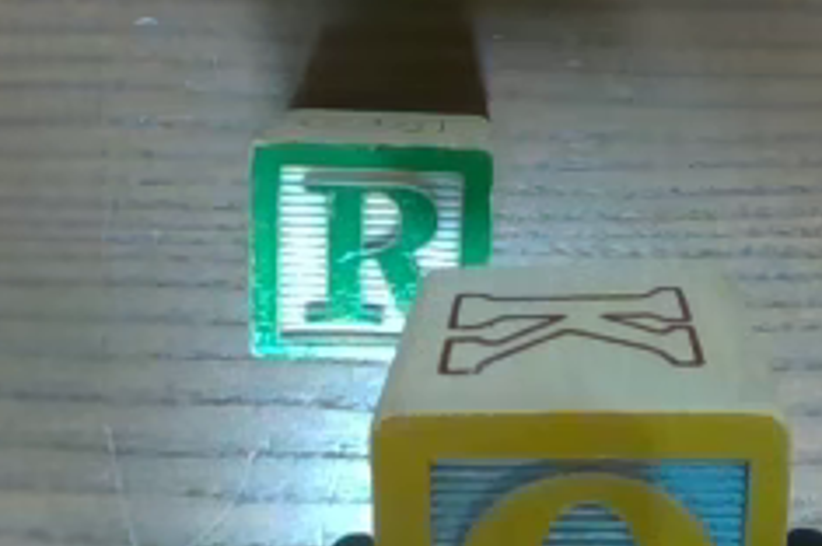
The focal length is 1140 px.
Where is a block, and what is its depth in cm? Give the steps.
Position in the image: (575, 432)
Opposite edges: (376, 509), (785, 509)
Span in pixels = 785 - 376 = 409 px
Physical span ~ 2.9 cm
Distance from the camera = focal length * physical span / span in pixels = 1140 * 2.9 / 409 = 8.1 cm
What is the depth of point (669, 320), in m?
0.094
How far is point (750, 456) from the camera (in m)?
0.080
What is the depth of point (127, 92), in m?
0.164
